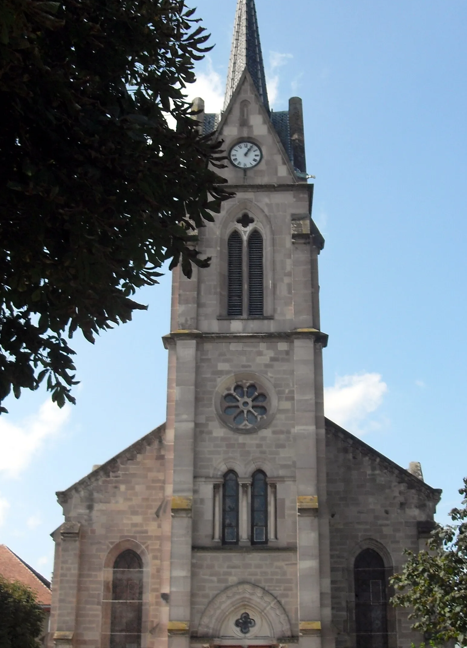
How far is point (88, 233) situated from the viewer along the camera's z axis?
33.0 ft

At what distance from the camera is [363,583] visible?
2640 centimetres

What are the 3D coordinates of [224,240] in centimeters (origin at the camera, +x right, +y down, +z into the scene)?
(-27, -253, 2818)

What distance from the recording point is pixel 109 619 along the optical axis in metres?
26.2

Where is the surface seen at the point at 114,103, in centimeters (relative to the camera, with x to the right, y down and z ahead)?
(-138, -254, 1076)

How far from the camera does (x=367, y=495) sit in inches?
1073

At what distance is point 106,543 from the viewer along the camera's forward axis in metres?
27.0

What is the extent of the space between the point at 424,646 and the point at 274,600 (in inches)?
163

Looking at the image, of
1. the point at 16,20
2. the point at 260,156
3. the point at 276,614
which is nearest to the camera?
the point at 16,20

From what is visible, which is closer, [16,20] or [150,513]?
[16,20]

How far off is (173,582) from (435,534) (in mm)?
7629

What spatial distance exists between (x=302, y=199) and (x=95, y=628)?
45.3 feet

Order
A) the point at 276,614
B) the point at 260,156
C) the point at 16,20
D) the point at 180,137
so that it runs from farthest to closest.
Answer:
the point at 260,156 > the point at 276,614 > the point at 180,137 > the point at 16,20

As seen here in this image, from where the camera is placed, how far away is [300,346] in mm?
26452

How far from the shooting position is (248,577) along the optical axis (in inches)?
962

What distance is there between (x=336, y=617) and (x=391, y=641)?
165cm

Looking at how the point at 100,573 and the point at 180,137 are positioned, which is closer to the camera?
the point at 180,137

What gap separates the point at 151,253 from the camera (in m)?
11.3

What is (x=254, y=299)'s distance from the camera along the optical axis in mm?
27605

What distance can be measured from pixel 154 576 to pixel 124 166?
18560mm

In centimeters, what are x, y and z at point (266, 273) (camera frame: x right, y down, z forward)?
(97, -151, 2770)

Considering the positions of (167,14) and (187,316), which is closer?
(167,14)

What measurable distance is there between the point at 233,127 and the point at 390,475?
11.7m
